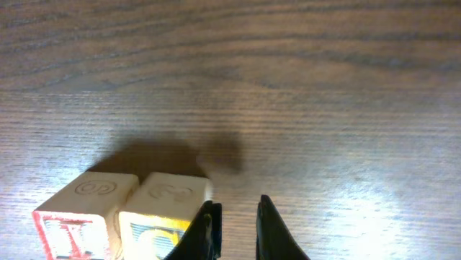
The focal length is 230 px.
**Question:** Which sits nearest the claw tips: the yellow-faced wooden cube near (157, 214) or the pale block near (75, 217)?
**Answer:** the yellow-faced wooden cube

